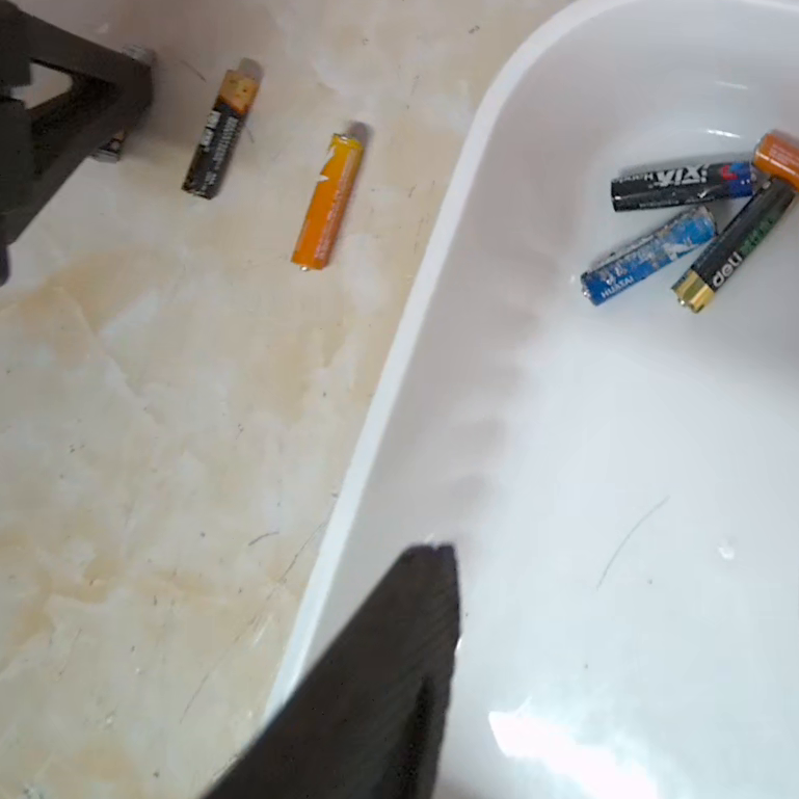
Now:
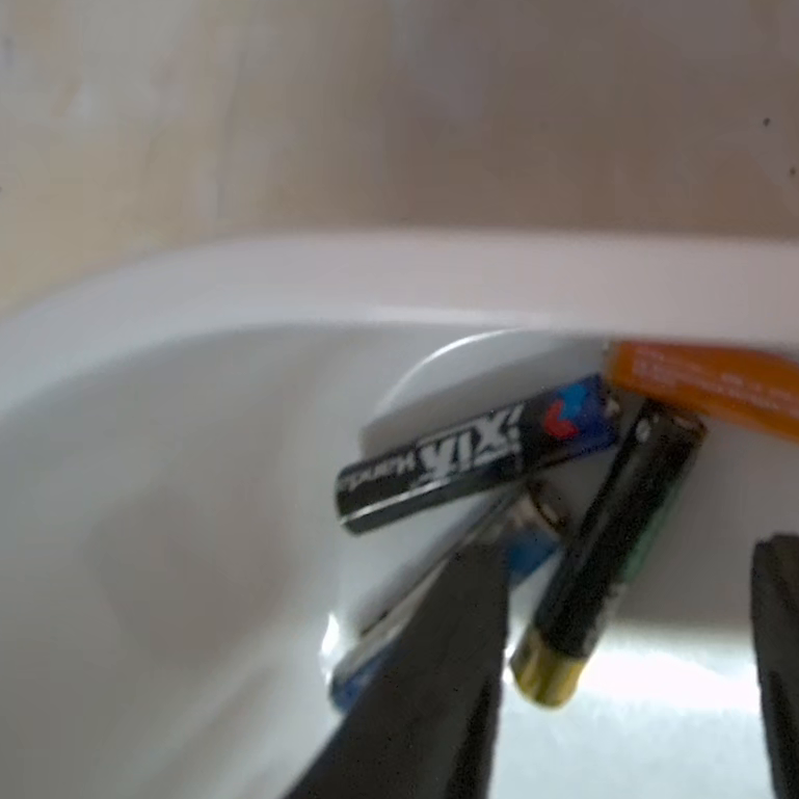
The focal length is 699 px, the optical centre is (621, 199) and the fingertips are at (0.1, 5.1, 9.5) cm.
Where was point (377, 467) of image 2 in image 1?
[633, 176]
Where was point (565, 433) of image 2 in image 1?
[729, 177]
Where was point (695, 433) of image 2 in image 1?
[792, 195]
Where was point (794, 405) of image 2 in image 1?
out of view
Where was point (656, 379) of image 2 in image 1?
[778, 162]
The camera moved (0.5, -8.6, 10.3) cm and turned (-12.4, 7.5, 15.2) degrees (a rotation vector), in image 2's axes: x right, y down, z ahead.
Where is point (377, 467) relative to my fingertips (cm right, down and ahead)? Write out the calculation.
Same point in image 1: (633, 176)
Lens distortion: small
Corrected for the turn = (633, 176) rotated by (12.4, -7.5, -15.2) degrees = (514, 32)
Parallax in y = 32 - 467 = -435 px
Pixels from centre = 32 - 199 = -167 px
Depth = (focal length * move down - pixels from centre * move ahead) / parallax = (699 * (-8.6) - (-167) * 10.3) / (-435) = (-6011.4 - (-1720.1)) / (-435) = -4291.3 / (-435) = 9.9 cm
Right of the camera: about -3.5 cm
Down from the camera: about 3.5 cm
From the fingertips = (right, down, depth) - fingertips = (-3.5, 3.5, 9.9) - (0.1, 5.1, 9.5) = (-3.6, -1.6, 0.4) cm
Would the fingertips close on that exact spot? maybe
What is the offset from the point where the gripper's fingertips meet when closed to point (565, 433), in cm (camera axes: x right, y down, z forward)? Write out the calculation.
Same point in image 1: (729, 177)
Lens distortion: small
Corrected for the turn = (729, 177) rotated by (12.4, -7.5, -15.2) degrees = (609, 8)
Parallax in y = 8 - 433 = -425 px
Pixels from centre = 8 - 199 = -191 px
Depth = (focal length * move down - pixels from centre * move ahead) / parallax = (699 * (-8.6) - (-191) * 10.3) / (-425) = (-6011.4 - (-1967.3)) / (-425) = -4044.1 / (-425) = 9.5 cm
Right of the camera: about -0.8 cm
Down from the camera: about 3.0 cm
From the fingertips = (right, down, depth) - fingertips = (-0.8, 3.0, 9.5) - (0.1, 5.1, 9.5) = (-0.9, -2.1, 0.0) cm
Would the fingertips close on that exact spot? no
